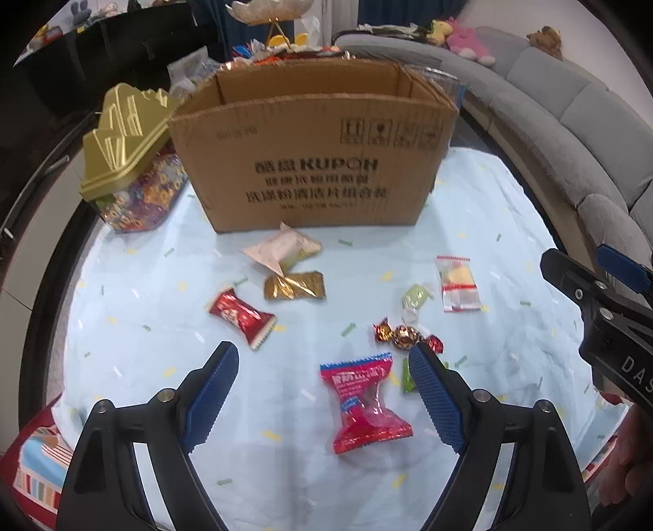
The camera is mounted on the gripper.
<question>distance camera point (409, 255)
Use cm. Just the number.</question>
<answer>25.4</answer>
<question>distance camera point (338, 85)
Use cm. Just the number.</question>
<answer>24.0</answer>
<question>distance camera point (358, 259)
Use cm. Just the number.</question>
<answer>25.2</answer>
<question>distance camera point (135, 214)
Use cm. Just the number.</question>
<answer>25.4</answer>
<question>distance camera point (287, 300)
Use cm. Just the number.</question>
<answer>23.0</answer>
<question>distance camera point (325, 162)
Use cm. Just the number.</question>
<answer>19.2</answer>
